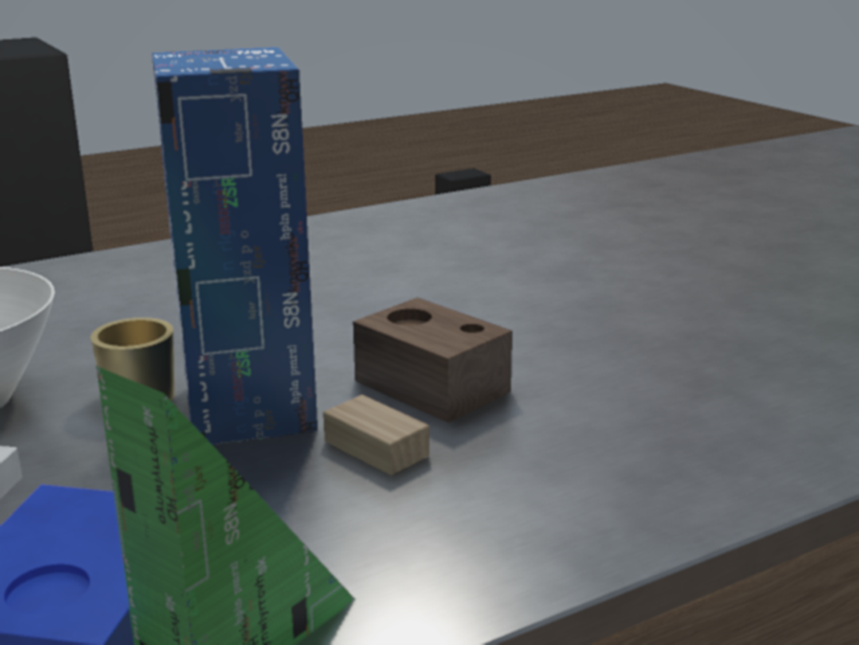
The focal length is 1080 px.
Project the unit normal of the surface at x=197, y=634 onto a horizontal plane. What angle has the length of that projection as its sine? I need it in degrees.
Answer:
89 degrees
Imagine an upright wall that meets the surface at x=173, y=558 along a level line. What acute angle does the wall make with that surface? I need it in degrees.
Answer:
0 degrees
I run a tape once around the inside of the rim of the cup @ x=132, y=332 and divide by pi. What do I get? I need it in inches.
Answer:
2.0 inches
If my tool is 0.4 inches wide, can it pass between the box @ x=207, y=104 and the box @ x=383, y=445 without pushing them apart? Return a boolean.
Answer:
true
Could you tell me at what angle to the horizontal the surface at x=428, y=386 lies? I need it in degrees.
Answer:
90 degrees
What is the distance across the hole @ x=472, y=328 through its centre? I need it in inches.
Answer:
0.7 inches
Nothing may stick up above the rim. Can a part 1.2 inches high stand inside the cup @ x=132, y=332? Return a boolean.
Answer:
true
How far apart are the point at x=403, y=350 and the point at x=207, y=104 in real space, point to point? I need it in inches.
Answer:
9.2 inches
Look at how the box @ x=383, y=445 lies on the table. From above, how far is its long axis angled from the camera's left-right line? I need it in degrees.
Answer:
44 degrees
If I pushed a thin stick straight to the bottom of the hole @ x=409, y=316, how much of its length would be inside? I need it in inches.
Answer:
0.4 inches
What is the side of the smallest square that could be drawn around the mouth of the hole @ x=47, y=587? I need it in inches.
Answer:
1.7 inches
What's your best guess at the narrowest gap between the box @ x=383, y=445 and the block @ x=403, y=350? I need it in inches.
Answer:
1.7 inches
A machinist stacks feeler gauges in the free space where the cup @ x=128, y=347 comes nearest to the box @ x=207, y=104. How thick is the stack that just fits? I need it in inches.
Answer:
0.2 inches
